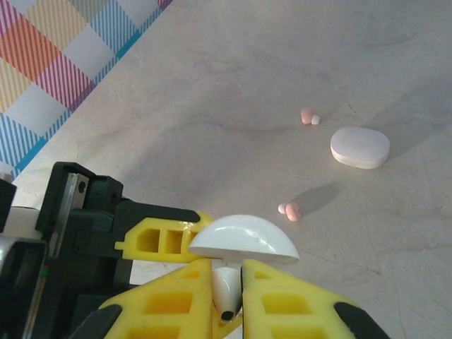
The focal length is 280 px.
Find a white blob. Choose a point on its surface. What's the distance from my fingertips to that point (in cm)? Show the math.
Where the fingertips would meet: at (227, 275), depth ≈ 9.3 cm
White blob: at (360, 147), depth ≈ 29.7 cm
Ahead = object depth - fingertip depth = 29.7 - 9.3 = 20.4 cm
Right of the fingertips ≈ 14.7 cm
Down from the fingertips ≈ -5.9 cm
Total distance = √(ahead² + right² + down²) = √(20.4² + 14.7² + (-5.9)²) = 25.8 cm
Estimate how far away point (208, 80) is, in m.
0.480
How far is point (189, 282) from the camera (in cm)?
7.4
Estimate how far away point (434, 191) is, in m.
0.273
